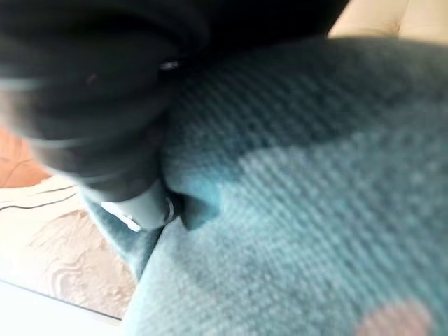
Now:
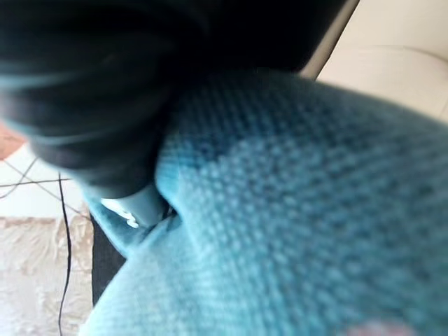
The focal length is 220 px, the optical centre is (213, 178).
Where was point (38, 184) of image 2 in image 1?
hidden
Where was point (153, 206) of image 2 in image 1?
on the gripper
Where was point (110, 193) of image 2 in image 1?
on the gripper
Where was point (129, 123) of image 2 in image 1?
on the gripper
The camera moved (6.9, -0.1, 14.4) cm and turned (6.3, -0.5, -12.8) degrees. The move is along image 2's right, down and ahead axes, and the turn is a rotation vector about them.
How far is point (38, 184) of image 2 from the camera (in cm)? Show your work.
Match in image 1: hidden, so can't triangulate
Depth ≈ 50.4 cm
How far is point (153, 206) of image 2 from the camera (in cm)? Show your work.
Match in image 1: it moves with the camera, so can't triangulate
Depth ≈ 8.5 cm
